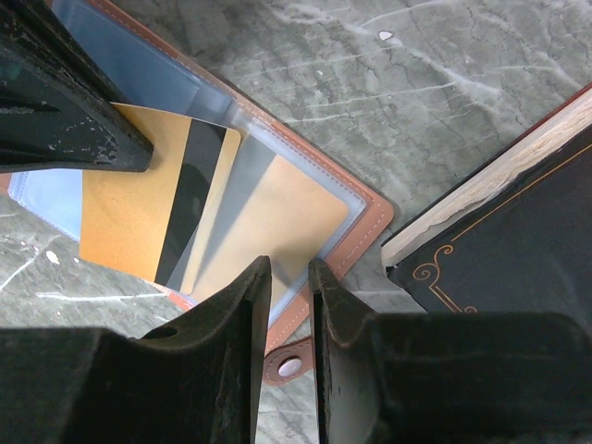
The left-right offset of the card holder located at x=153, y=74 with respect to the end effector is 0.06m to the left.
Counting only the direction the gripper points, the card holder is ahead of the jaw tips by 0.05m.
The horizontal offset in the image from the tool tip to the black book located at x=502, y=244 is 0.07m to the right.
The estimated depth of the black book located at x=502, y=244 from the camera is 0.12m.
